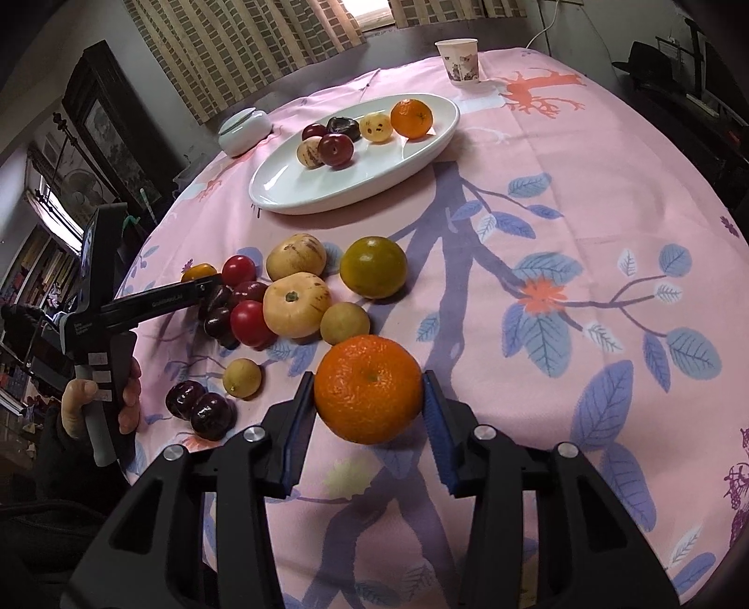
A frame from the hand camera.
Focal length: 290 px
Q1. gripper aperture needed for the mandarin at pixel x=368, y=379?
A1. 0.043 metres

Q2. Depth estimate for the small yellow fruit at pixel x=344, y=320, please.
A2. 0.158 metres

Q3. How far does the camera sit from the mandarin at pixel x=368, y=379?
A3. 0.107 metres

Q4. If you measured straight from the white oval plate at pixel x=282, y=187 to the mandarin at pixel x=368, y=379 with a ruler, what would you get?
A4. 0.289 metres

